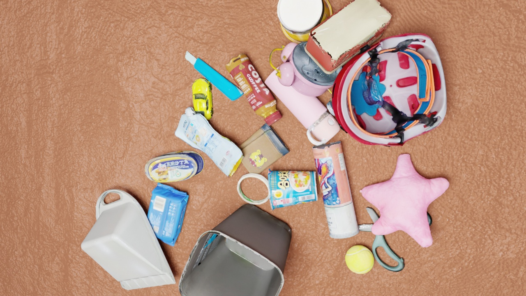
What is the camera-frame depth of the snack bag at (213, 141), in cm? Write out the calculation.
Opposite edges: (180, 118), (239, 164)
True span across the line of sight ≈ 18.5 cm
Apparent span = √((239 − 180)² + (164 − 118)²) = 75 px
Focal length ≈ 380 px
Depth = focal length × true span / apparent span = 380 × 18.5 / 75 = 93.7 cm
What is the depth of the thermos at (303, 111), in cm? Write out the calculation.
Opposite edges: (274, 70), (330, 139)
True span across the line of sight ≈ 20.2 cm
Apparent span = √((330 − 274)² + (139 − 70)²) = 89 px
Depth = focal length × true span / apparent span = 380 × 20.2 / 89 = 86.2 cm
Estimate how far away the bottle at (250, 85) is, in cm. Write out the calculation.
Opposite edges: (233, 57), (275, 121)
True span across the line of sight ≈ 18.0 cm
Apparent span = √((275 − 233)² + (121 − 57)²) = 77 px
Depth = focal length × true span / apparent span = 380 × 18.0 / 77 = 88.8 cm
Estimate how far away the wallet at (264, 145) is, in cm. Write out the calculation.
Opposite edges: (242, 164), (279, 136)
True span across the line of sight ≈ 11.1 cm
Apparent span = √((279 − 242)² + (164 − 136)²) = 46 px
Depth = focal length × true span / apparent span = 380 × 11.1 / 46 = 91.7 cm
